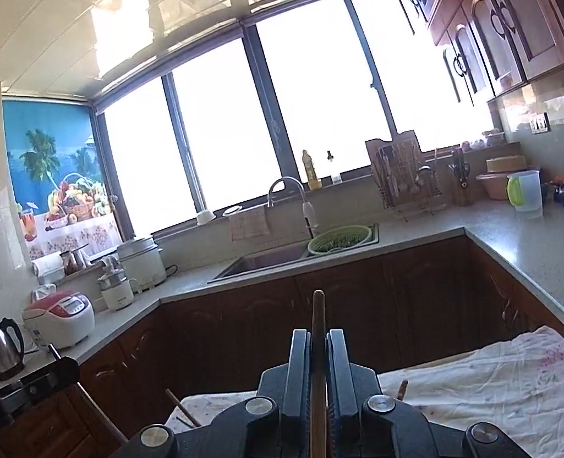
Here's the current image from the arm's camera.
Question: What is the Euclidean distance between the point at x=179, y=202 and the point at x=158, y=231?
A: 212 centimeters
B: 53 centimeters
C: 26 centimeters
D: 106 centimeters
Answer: C

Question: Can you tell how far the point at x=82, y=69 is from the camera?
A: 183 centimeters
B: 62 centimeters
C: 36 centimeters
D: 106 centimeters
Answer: A

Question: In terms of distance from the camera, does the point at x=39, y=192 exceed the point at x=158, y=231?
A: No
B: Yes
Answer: A

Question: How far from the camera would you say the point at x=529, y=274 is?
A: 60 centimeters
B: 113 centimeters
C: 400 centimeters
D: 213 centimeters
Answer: A

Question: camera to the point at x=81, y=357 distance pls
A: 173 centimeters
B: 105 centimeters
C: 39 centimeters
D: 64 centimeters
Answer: B

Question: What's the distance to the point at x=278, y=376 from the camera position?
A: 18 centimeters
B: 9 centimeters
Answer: B

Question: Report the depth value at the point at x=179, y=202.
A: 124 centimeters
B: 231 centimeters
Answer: B

